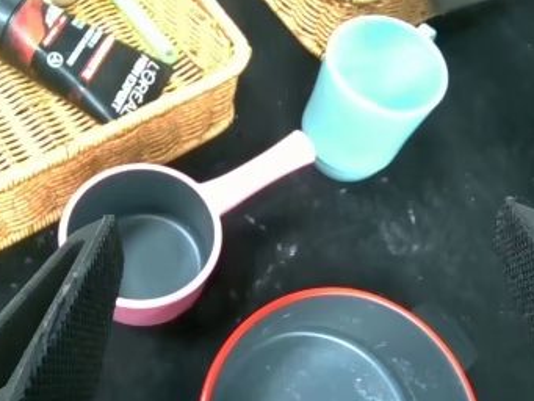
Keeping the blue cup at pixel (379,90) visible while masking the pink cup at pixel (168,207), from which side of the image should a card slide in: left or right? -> Left.
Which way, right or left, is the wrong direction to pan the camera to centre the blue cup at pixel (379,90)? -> Left.
